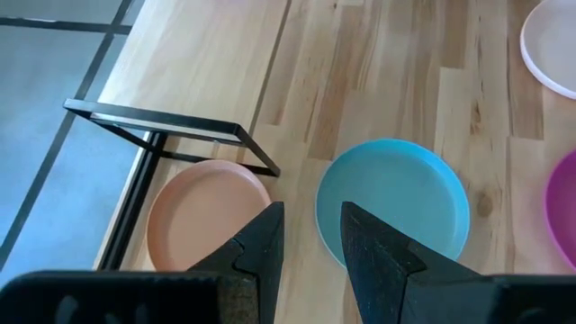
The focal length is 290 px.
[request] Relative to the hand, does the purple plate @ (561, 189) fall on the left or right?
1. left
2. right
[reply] 2
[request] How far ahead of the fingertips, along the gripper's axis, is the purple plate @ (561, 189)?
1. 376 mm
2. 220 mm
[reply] 2
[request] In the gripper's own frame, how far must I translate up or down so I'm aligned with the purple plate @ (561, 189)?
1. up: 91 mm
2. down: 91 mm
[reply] 2
